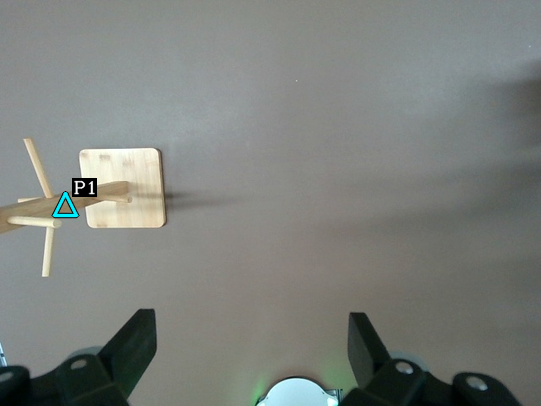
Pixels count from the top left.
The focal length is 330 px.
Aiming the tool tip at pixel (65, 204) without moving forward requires 28 cm to the left and 4 cm up.
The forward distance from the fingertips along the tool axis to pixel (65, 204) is 29 cm.
